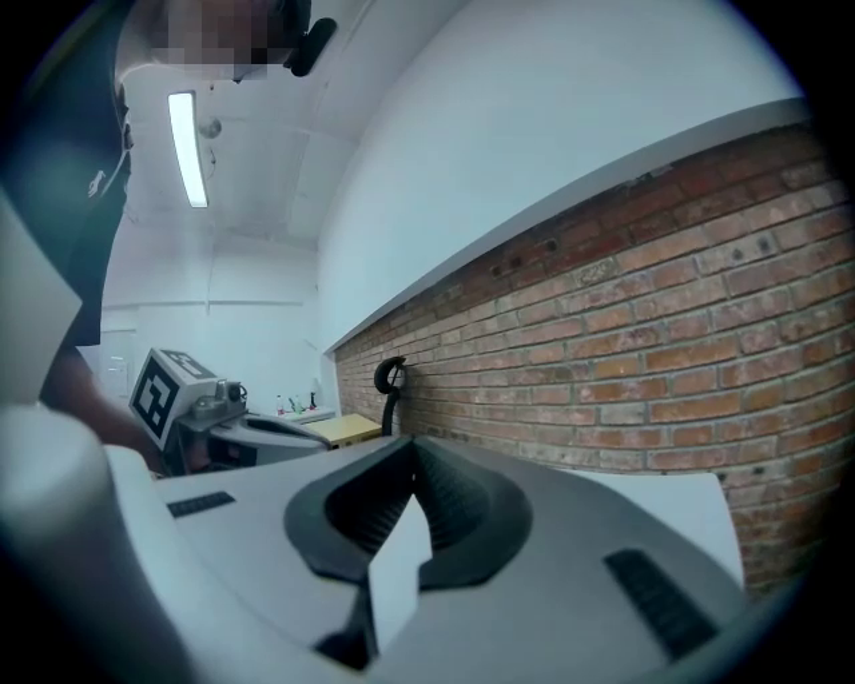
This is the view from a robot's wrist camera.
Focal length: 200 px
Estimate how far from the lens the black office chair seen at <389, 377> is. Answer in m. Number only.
0.910

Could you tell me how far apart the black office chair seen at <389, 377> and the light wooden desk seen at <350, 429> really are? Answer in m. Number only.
0.573

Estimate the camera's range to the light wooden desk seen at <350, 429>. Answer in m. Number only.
1.186

